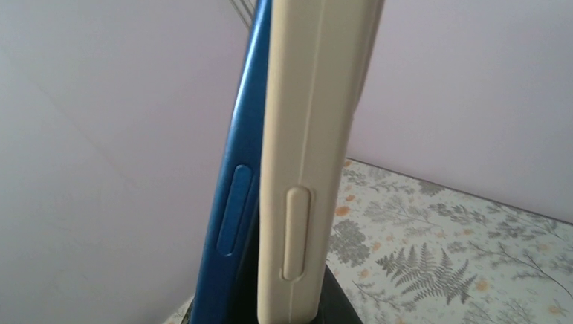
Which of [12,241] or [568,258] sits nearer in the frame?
[568,258]

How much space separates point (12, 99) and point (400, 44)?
2.233 ft

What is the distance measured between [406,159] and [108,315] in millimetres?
763

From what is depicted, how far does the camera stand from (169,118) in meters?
0.72

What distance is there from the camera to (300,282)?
55 mm

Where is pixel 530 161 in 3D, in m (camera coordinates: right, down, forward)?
(0.324, 0.000, 0.419)

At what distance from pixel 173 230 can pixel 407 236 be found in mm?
531

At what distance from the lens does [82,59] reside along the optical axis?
621 millimetres

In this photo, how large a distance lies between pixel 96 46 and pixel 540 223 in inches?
32.34

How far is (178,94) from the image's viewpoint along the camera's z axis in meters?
0.71

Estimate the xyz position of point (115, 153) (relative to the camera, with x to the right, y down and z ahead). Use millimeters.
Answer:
(-366, -18, 681)

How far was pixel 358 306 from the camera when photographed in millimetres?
502

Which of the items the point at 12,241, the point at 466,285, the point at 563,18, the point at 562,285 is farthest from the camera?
the point at 12,241

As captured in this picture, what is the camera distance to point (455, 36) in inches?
15.00

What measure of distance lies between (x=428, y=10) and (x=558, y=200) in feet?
1.02

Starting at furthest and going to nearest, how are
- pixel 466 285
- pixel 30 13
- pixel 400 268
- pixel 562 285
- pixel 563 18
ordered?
pixel 30 13
pixel 400 268
pixel 466 285
pixel 562 285
pixel 563 18

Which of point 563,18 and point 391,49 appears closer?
point 563,18

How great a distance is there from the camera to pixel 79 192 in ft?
2.18

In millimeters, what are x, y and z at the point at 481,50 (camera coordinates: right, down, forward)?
(226, -129, 368)

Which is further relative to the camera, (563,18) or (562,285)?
(562,285)

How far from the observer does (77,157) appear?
25.62 inches

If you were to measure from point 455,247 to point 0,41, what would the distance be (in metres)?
0.84

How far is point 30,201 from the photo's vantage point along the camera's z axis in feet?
2.06
